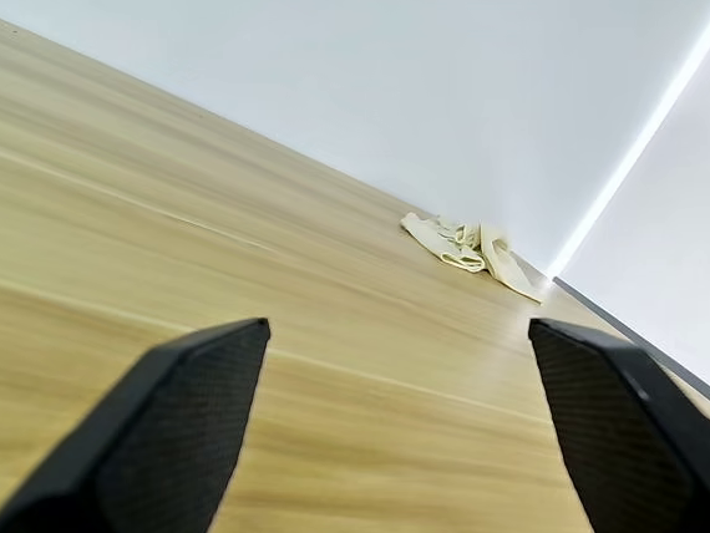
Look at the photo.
Q: Need depth of point column 619, row 299 from the camera.
Options: 74.1 centimeters | 160.1 centimeters
A: 74.1 centimeters
Q: How far does point column 166, row 466 lie from the point of view of this shot?
Options: 12.4 centimeters | 1.2 centimeters | 5.7 centimeters | 2.6 centimeters
A: 5.7 centimeters
Q: In terms of distance to the camera, which is greater: point column 447, row 339 or point column 573, row 184?
Options: point column 447, row 339 | point column 573, row 184
A: point column 573, row 184
Q: For this image, determine the depth of point column 635, row 305.
Options: 112.8 centimeters | 71.7 centimeters | 177.3 centimeters
A: 71.7 centimeters
Q: Judging from the image, how far is point column 573, row 184 from point column 467, row 247?
Options: 20.9 centimeters | 101.7 centimeters | 60.0 centimeters | 35.4 centimeters
A: 35.4 centimeters
Q: How do point column 467, row 247 and point column 105, row 235 compare, which is closer to the camera?
Options: point column 467, row 247 | point column 105, row 235
A: point column 105, row 235
Q: How far do you reckon point column 447, row 339 is from point column 166, row 466?
Options: 52.0 centimeters | 99.0 centimeters | 27.3 centimeters
A: 27.3 centimeters
